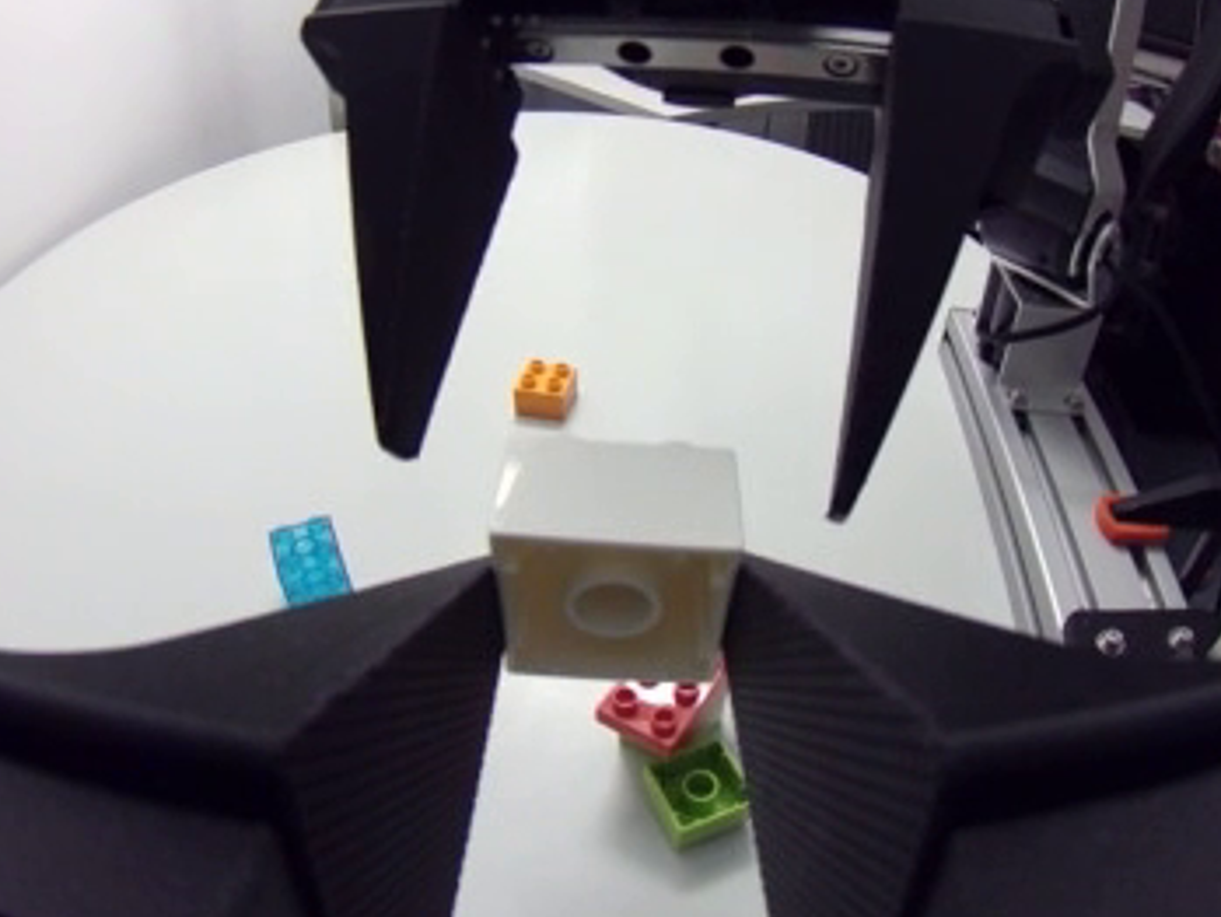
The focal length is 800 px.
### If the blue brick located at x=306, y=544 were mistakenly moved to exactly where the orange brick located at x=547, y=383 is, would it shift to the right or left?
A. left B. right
B

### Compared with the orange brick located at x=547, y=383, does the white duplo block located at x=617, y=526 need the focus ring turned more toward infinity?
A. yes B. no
B

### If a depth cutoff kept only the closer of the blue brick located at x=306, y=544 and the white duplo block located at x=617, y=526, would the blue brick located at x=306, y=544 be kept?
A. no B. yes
A

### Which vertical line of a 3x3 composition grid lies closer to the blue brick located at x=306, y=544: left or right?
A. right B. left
B

